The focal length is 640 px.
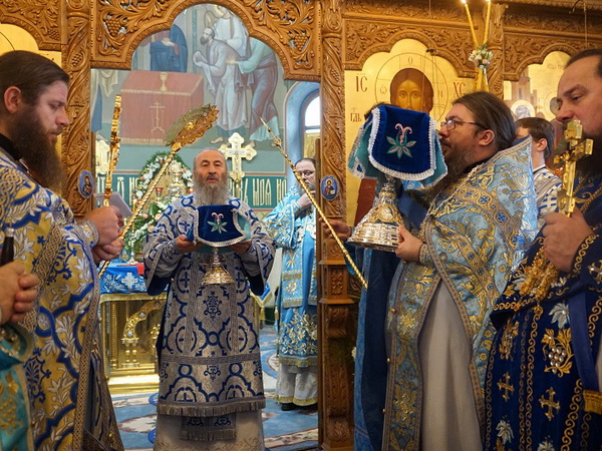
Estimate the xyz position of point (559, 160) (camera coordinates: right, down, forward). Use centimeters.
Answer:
(75, -19, 183)

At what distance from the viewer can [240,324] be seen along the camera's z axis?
416 centimetres

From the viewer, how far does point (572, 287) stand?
181 cm

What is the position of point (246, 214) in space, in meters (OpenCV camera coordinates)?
(-0.37, -0.07, 4.33)

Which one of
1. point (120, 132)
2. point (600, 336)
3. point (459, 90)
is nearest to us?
point (600, 336)

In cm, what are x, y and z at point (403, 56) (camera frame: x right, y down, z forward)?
(80, -131, 493)

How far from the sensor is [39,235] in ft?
7.02

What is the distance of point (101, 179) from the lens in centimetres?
997

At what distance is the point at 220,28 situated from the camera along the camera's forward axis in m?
12.3

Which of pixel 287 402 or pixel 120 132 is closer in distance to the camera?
pixel 287 402

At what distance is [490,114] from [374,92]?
6.83ft

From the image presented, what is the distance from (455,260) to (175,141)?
182cm

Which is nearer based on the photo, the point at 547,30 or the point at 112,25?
the point at 112,25

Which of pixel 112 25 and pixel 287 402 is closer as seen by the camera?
pixel 112 25

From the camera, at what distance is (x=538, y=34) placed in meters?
5.20

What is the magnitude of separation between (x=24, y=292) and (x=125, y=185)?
9.89 m

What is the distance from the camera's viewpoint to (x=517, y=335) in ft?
6.53

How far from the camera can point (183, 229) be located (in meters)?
4.26

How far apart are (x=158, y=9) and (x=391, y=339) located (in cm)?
300

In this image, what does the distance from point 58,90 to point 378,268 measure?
159 centimetres

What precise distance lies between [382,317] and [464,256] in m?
0.59

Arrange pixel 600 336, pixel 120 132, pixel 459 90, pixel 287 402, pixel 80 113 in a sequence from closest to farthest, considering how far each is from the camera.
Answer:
pixel 600 336, pixel 80 113, pixel 459 90, pixel 287 402, pixel 120 132

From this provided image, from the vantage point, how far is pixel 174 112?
12.0m
